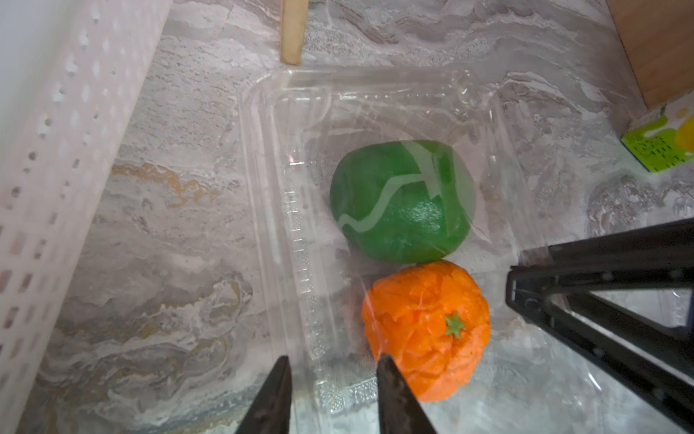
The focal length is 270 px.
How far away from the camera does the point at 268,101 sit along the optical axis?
18.2 centimetres

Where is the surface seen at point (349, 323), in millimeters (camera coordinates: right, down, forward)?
(1, 59, 161)

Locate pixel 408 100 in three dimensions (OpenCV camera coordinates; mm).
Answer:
(48, -87, 216)

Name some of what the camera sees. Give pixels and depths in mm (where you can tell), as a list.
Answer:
- clear thin plastic tray (263,153)
- bright lumpy orange (423,332): 118 mm

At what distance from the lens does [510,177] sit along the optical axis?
225 mm

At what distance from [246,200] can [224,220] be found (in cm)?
1.7

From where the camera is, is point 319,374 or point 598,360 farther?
point 319,374

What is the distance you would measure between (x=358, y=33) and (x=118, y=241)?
0.217m

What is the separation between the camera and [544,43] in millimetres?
285

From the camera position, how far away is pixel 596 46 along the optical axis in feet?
1.009

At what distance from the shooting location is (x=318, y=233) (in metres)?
0.169

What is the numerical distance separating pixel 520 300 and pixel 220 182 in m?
0.164

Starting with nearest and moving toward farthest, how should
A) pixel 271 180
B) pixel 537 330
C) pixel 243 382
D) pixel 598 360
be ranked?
1. pixel 598 360
2. pixel 243 382
3. pixel 271 180
4. pixel 537 330

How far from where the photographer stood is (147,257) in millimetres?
140

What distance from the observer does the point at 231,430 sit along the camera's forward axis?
13.2 cm

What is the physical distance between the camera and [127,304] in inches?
5.22

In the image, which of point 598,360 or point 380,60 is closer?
point 598,360

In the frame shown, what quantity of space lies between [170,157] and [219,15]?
0.358 feet
